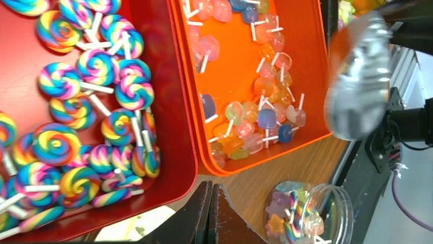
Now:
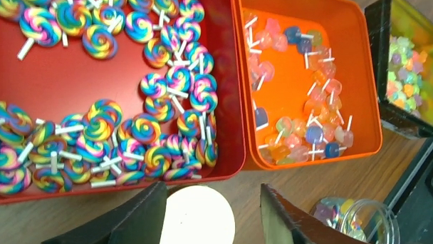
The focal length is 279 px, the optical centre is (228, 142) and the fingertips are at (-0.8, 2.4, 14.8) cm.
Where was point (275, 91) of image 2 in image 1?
[222, 72]
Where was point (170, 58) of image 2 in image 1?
[80, 38]
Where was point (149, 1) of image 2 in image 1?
out of view
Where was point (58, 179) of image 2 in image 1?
out of view
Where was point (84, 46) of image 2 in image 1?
out of view
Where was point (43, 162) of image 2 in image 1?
out of view
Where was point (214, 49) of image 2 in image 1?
[141, 23]
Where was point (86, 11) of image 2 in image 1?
out of view
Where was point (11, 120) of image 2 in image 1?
out of view
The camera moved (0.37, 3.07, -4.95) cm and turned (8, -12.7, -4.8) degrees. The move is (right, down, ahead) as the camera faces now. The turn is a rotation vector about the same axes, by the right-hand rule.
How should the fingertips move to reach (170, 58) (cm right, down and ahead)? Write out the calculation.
Match in image 1: (80, 38)
Lens distortion: small
With the camera's turn undone = (80, 38) rotated by (-8, 12.7, 4.8) degrees = (162, 79)
Parallax in y = 79 − 58 = 21 px
Pixels from centre = 79 − 142 = -63 px
Depth = (focal length × move down − pixels from centre × move ahead) / parallax = (279 × 3.07 − (-63) × (-4.95)) / 21 = (856.53 − 311.85) / 21 = 544.68 / 21 = 25.9 cm
Right of the camera = (x − centre x) × depth / focal length = (170 − 228) × 25.9 / 279 = -5.4 cm
Down from the camera = (y − centre y) × depth / focal length = (58 − 142) × 25.9 / 279 = -7.8 cm
From the fingertips = (right, down, depth) − fingertips = (-5.4, -7.8, 25.9) − (-0.8, 2.4, 14.8) = (-4.6, -10.2, 11.1) cm
Between the fingers? no
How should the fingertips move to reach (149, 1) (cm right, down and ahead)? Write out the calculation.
Match in image 1: out of view, so can't triangulate
Estimated depth ≈ 25.3 cm
Right of the camera ≈ -7.2 cm
Down from the camera ≈ -13.0 cm
From the fingertips = (right, down, depth) − fingertips = (-7.2, -13.0, 25.3) − (-0.8, 2.4, 14.8) = (-6.4, -15.4, 10.5) cm
Between the fingers? no
